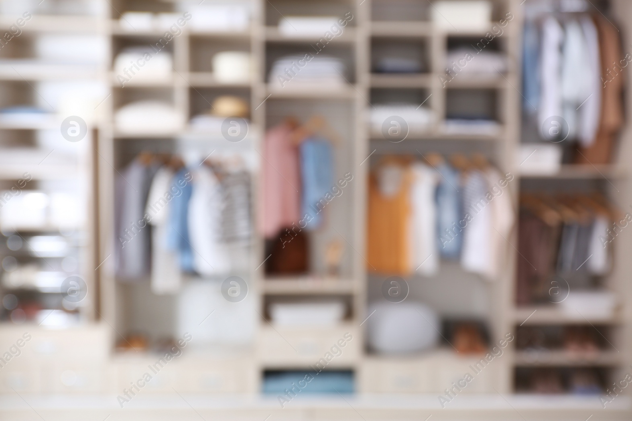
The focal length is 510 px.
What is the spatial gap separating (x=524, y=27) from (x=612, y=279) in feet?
5.18

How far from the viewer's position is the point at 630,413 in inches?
113

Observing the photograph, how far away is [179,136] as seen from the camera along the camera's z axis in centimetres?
319

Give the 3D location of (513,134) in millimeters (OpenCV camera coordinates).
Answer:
(1118, -430, 2908)

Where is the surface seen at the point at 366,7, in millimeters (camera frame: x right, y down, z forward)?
(282, -1132, 2868)

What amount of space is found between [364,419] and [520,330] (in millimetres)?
1071

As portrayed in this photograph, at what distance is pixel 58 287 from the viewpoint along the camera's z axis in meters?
2.99

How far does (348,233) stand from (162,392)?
1479 mm

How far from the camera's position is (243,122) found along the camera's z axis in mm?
2969

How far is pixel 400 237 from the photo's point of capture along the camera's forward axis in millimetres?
2993

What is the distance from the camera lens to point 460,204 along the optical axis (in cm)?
301

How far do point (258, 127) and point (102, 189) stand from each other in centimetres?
96

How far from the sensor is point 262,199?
2.92 meters

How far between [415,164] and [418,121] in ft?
0.90

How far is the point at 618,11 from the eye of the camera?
3007 millimetres

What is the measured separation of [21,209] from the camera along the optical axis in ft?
9.47

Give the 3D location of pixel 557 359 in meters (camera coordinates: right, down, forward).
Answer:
(1.39, 0.86, 2.97)

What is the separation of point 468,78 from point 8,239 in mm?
2787
